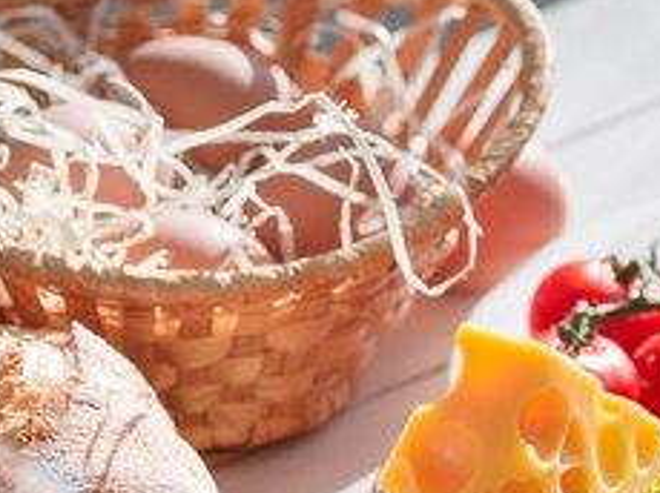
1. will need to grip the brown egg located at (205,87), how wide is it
about 0.04 m
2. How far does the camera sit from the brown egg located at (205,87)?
about 1.38 m
